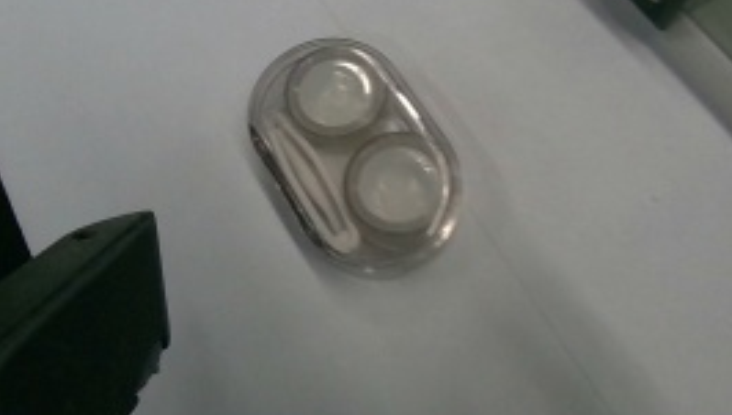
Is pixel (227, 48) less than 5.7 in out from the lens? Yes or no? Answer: No.
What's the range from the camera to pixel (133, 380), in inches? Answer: 3.2 in.
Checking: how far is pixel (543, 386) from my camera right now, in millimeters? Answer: 141 mm.
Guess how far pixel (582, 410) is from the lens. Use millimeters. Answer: 138 mm.
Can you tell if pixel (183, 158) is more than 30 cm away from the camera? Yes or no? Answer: No.
